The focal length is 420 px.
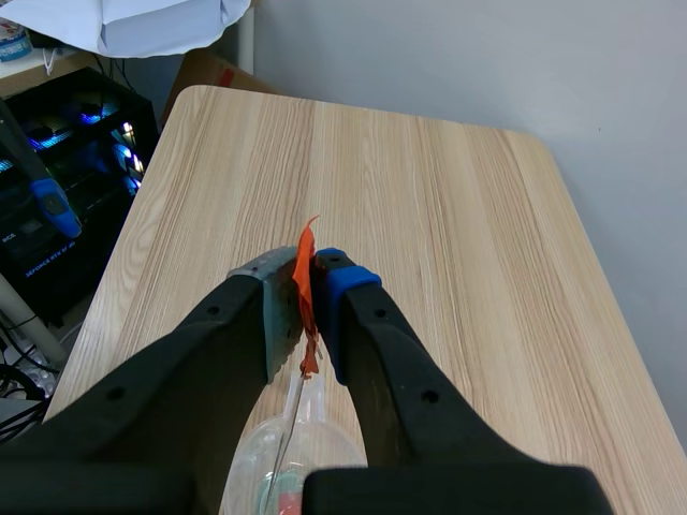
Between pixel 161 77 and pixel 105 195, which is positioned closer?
pixel 161 77

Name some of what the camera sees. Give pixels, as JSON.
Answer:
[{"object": "thin orange tag", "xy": [304, 291]}]

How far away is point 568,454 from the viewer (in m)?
0.400

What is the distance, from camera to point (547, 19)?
1.974 feet

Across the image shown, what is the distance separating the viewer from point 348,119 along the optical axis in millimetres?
655

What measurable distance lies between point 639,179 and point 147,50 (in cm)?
80.8

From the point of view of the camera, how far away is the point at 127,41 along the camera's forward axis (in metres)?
0.650

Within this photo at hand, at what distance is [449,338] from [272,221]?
24.8 cm

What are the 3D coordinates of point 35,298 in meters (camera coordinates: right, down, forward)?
(-0.835, 0.116, 1.102)

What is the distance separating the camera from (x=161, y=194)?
0.507 meters

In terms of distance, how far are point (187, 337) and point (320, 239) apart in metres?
0.432

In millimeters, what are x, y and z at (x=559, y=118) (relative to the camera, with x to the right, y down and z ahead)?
(338, -220, 670)

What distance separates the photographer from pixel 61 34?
1.973 ft

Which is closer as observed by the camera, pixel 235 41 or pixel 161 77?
pixel 235 41

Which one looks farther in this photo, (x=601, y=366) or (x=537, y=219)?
(x=537, y=219)

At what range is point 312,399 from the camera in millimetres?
316

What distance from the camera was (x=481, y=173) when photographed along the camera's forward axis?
628mm

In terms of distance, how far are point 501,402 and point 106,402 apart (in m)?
0.427
